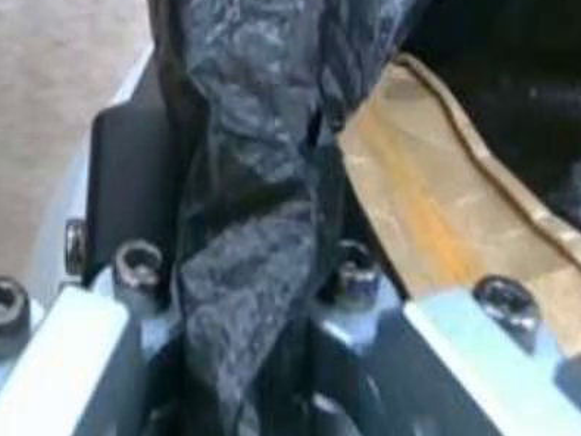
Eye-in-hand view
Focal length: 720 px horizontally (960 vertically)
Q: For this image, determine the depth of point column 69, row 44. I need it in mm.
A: 498
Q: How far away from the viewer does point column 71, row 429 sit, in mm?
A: 75
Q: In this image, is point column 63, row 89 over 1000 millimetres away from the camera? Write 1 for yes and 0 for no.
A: 0
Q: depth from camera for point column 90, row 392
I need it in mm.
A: 80
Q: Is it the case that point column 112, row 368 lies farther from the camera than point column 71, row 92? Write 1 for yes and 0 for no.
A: 0
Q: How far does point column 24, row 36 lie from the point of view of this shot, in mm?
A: 481
